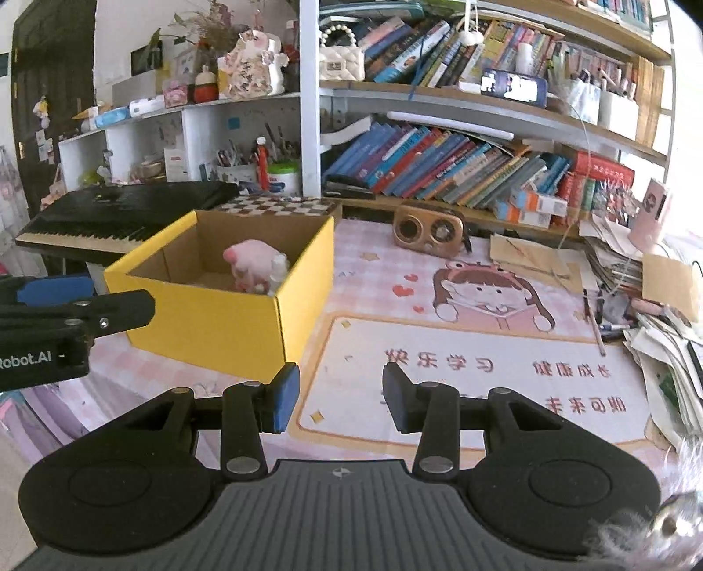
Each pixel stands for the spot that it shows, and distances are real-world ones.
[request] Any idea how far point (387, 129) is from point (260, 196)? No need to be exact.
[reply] They're about 354 millimetres apart.
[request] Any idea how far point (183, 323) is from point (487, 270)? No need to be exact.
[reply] They're about 514 millimetres apart.
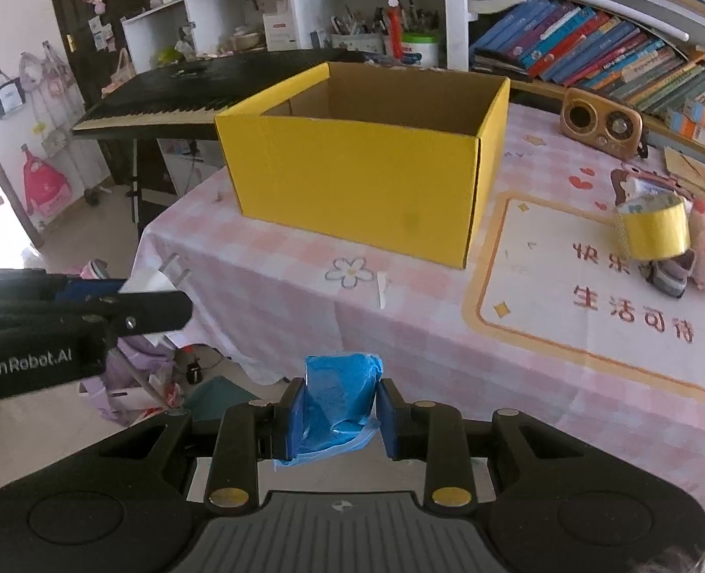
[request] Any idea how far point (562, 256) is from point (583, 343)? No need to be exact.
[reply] They're about 100 millimetres apart.
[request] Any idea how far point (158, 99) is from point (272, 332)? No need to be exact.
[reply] They're about 795 millimetres apart.
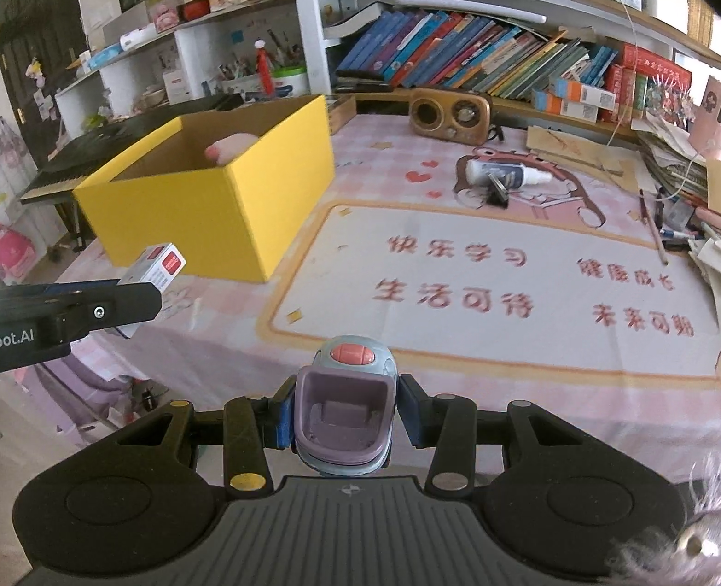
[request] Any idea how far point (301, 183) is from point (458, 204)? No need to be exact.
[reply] They're about 178 millimetres apart.
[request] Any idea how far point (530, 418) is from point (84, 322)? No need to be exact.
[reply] They're about 152 millimetres apart.
